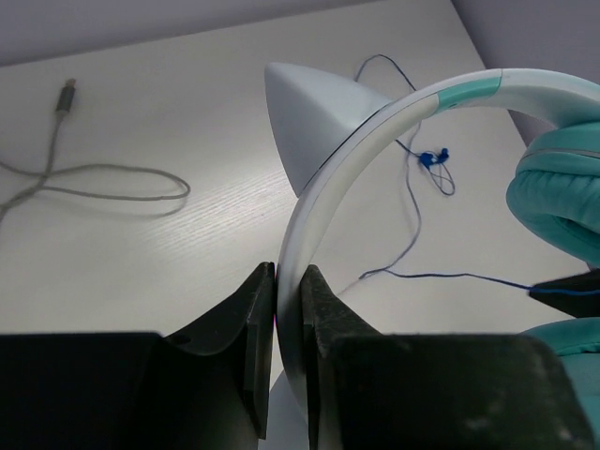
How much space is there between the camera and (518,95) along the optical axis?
0.13 meters

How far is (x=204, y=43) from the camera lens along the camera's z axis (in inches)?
19.99

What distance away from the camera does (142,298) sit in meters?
0.41

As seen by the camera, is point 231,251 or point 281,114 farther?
point 231,251

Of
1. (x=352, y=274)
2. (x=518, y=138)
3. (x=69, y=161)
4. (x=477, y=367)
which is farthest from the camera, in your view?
(x=518, y=138)

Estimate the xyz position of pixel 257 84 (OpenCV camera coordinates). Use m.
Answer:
(-0.065, -0.208, 0.524)

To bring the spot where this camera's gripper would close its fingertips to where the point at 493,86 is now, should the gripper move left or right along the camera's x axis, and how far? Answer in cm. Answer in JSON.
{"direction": "right", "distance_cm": 7.1}

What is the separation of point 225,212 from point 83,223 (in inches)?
6.30

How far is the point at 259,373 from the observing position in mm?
93

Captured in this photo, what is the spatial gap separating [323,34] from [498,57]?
0.37 m

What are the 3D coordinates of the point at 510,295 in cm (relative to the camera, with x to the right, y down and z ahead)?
(35.0, 11.1, 61.4)

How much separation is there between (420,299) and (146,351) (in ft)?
1.82

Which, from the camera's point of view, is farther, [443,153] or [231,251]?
[443,153]

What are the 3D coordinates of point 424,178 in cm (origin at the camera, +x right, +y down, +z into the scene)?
(19.9, -8.4, 59.9)

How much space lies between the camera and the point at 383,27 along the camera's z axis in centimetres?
63.6

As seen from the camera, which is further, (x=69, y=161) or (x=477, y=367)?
(x=69, y=161)

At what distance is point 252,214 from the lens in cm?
48.2

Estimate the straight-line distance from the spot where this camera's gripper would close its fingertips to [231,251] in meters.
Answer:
0.32

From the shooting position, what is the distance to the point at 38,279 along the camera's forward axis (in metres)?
0.38

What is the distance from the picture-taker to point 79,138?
0.42 m

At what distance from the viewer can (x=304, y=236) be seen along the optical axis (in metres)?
0.12

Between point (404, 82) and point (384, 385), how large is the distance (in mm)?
674

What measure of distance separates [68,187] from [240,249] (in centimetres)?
20.7

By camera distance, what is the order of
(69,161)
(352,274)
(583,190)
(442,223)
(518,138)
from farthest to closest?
(518,138) > (442,223) > (352,274) > (69,161) > (583,190)

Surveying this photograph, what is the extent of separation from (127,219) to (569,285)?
0.46m

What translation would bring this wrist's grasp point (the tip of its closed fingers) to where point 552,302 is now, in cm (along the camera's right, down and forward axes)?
(23.3, 4.9, 18.1)

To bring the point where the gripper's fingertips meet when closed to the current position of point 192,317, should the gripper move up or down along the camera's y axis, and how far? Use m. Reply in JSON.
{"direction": "down", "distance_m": 0.086}
